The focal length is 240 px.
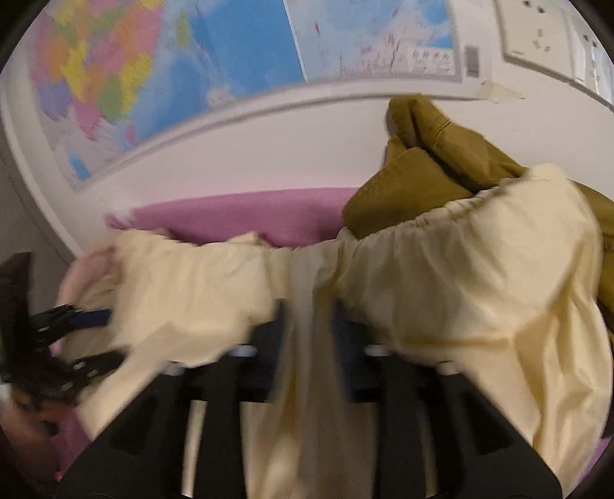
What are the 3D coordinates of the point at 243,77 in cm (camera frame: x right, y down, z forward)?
(-6.3, -16.6, 16.9)

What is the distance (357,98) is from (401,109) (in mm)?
44

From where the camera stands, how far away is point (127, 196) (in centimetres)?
36.8

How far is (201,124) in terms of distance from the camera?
220mm

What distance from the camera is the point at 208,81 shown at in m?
0.177

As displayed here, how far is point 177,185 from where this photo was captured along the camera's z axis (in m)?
0.309

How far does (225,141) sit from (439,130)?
8.54 inches

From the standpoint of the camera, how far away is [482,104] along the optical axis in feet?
0.408

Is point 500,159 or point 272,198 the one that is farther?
point 272,198

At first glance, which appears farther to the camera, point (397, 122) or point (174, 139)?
point (174, 139)

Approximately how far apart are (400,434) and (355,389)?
0.023 meters

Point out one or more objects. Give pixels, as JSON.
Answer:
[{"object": "olive-brown garment", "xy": [434, 161]}, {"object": "yellow garment", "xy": [461, 292]}]

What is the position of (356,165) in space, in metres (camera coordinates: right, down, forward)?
(0.045, -0.086, 0.214)

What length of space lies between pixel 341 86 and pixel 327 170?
0.290ft

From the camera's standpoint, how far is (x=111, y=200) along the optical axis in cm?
39.9

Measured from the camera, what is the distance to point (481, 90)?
117mm

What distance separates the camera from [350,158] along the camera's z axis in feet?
0.692
